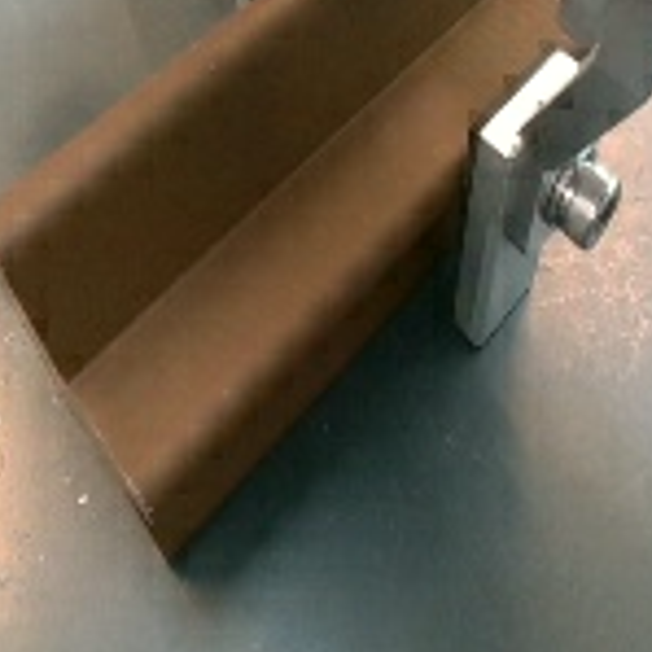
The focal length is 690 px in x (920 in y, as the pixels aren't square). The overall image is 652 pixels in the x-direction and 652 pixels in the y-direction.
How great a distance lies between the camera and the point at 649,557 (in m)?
0.114

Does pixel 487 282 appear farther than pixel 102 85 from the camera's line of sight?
No

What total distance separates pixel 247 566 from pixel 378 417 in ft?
0.104

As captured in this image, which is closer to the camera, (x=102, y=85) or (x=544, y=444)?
(x=544, y=444)

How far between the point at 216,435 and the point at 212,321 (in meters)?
0.017

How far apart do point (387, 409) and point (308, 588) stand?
0.030 m

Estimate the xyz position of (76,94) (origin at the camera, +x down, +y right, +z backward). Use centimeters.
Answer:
(-4.5, -6.4, -17.8)

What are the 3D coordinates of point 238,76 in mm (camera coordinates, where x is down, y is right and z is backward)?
(-35, -16, -128)

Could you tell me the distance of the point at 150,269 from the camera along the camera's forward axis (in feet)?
0.416

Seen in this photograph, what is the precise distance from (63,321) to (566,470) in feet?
0.300

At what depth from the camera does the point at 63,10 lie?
0.194 metres

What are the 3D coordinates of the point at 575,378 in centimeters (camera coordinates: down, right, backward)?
(0.8, 4.8, -13.0)

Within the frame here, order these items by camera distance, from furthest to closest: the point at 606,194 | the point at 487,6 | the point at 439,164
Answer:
the point at 487,6, the point at 439,164, the point at 606,194

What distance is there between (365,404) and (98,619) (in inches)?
2.16

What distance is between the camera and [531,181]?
115 mm

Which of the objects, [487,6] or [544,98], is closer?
[544,98]

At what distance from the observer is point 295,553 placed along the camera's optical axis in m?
0.119

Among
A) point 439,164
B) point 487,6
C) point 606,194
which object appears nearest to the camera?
point 606,194

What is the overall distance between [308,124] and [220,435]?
52 mm

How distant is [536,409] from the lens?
0.420 feet

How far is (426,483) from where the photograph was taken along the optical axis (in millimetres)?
123

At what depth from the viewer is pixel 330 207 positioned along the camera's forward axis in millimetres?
136

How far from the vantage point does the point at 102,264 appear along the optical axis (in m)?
0.121
